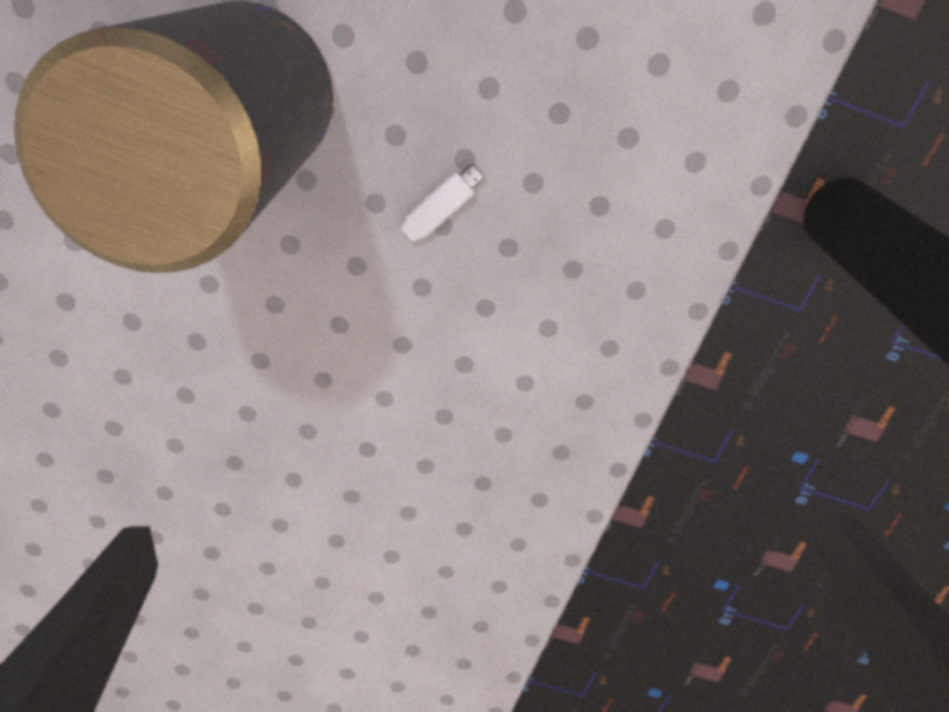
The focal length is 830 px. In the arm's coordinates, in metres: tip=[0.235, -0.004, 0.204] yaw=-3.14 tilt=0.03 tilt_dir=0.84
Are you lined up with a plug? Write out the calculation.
Plug: pixel (442, 202)
Spot straight below the gripper: (491, 159)
Gap right in the picture ≈ -0.021 m
Gap up in the picture ≈ -0.016 m
Picture right, in the arm's axes = (cos(yaw), sin(yaw)) = (cos(-3.14), sin(-3.14)) = (-1.000, -0.002)
Picture up, in the arm's axes = (-sin(yaw), cos(yaw)) = (0.002, -1.000)
Move = gap right · picture right + gap up · picture up = -0.021 · (-1.000, -0.002) + (-0.016) · (0.002, -1.000) = (0.021, 0.016) m
Target = tip + move = (0.235, -0.004) + (0.021, 0.016) = (0.256, 0.012) m
Length of the move = √(0.021² + 0.016²) = 0.026 m
Lined up (within 0.02 m)? 0.026 ≥ 0.02, so no
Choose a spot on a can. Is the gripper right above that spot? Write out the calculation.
Can: pixel (171, 131)
Spot straight below the gripper: (491, 159)
Gap right in the picture ≈ -0.083 m
Gap up in the picture ≈ 0.037 m
Picture right, in the arm's axes = (cos(yaw), sin(yaw)) = (cos(-3.14), sin(-3.14)) = (-1.000, -0.002)
Picture up, in the arm's axes = (-sin(yaw), cos(yaw)) = (0.002, -1.000)
Move = gap right · picture right + gap up · picture up = -0.083 · (-1.000, -0.002) + 0.037 · (0.002, -1.000) = (0.083, -0.037) m
Target = tip + move = (0.235, -0.004) + (0.083, -0.037) = (0.318, -0.041) m
Length of the move = √(0.083² + (-0.037)²) = 0.091 m
Lined up (within 0.02 m)? 0.091 ≥ 0.02, so no
